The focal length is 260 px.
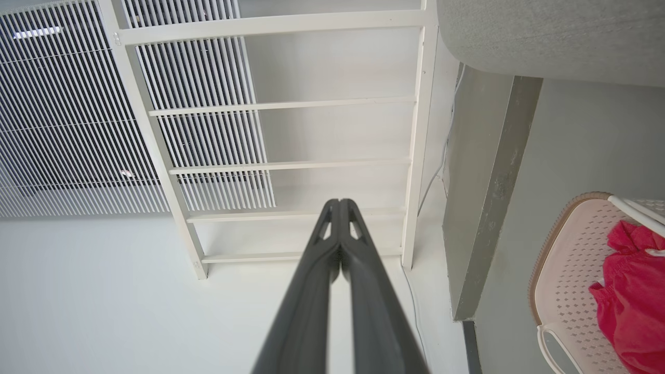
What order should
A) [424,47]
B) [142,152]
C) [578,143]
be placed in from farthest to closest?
[142,152], [424,47], [578,143]

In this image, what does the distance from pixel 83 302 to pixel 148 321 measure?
331mm

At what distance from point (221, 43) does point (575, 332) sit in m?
1.054

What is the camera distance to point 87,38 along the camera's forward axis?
0.768 meters

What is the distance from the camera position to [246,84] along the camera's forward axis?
0.772 metres

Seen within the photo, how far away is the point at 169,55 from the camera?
73.8 centimetres

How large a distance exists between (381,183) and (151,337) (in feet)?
3.731

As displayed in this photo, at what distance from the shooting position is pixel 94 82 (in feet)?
2.752

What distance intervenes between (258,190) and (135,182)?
0.565 m

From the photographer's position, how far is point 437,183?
44.06 inches

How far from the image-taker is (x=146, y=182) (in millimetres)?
1049

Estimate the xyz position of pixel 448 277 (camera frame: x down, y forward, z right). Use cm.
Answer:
(37.9, 102.3, 46.6)

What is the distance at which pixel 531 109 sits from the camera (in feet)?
2.025

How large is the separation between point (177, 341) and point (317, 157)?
932 mm

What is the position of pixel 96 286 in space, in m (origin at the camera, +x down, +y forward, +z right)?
(0.455, 1.062, -1.036)

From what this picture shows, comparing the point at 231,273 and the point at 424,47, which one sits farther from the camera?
the point at 231,273

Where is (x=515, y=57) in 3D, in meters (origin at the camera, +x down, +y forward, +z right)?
(-0.132, 0.261, 0.191)

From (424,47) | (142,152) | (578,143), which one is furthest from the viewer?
(142,152)

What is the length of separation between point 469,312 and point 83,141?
5.379 ft

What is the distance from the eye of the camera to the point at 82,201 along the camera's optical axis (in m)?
1.105

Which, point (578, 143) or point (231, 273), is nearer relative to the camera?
point (578, 143)

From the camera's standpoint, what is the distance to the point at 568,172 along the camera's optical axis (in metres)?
0.534
